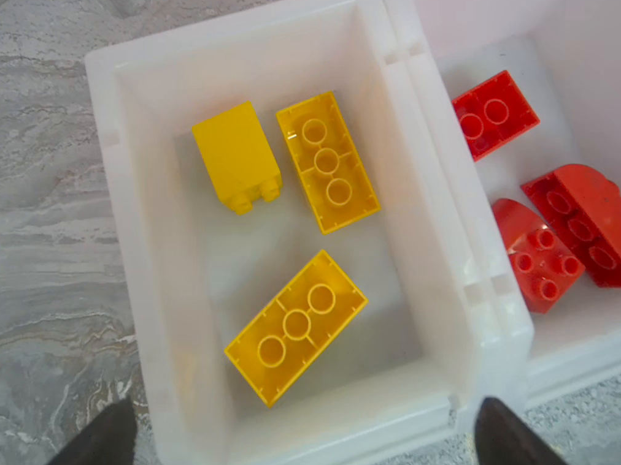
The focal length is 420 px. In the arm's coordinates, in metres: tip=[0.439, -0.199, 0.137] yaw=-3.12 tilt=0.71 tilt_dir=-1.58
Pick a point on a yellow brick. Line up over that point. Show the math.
Yellow brick: pixel (287, 336)
Spot straight below the gripper: (297, 358)
Offset right in the image: about -0.005 m
Offset up in the image: about 0.009 m
Image right, in the arm's axes = (cos(yaw), sin(yaw)) = (cos(-3.12), sin(-3.12)) = (-1.000, -0.022)
Image up, in the arm's axes = (-sin(yaw), cos(yaw)) = (0.022, -1.000)
Move = offset right * image right + offset up * image up = -0.005 * (-1.000, -0.022) + 0.009 * (0.022, -1.000) = (0.005, -0.009) m
Target = tip + move = (0.439, -0.199) + (0.005, -0.009) = (0.444, -0.208) m
Length of the move = sqrt(0.005^2 + (-0.009)^2) = 0.010 m
Lined up before moving (within 0.02 m)? 0.010 < 0.02, so yes
